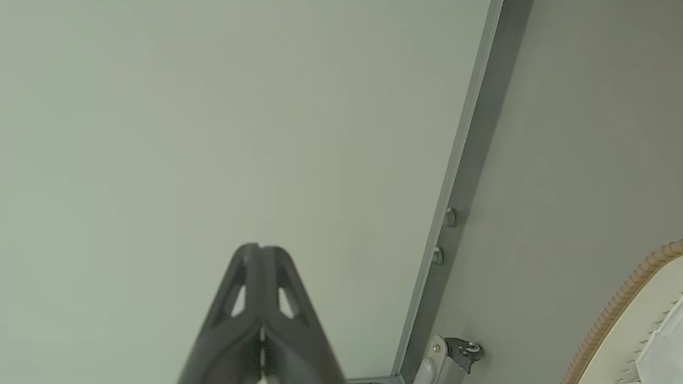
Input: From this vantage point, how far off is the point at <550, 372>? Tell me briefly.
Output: It's 71.3 centimeters away.
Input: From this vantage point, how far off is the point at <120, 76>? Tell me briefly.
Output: It's 60.9 centimeters away.
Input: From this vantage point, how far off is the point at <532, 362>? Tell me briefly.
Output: It's 74.9 centimeters away.
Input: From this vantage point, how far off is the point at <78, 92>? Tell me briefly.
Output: It's 59.8 centimeters away.
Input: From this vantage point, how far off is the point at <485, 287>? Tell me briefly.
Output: It's 86.5 centimeters away.
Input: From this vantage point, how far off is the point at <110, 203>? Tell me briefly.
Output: It's 68.2 centimeters away.
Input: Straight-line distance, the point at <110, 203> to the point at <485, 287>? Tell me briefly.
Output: About 66.4 centimeters, straight-line.
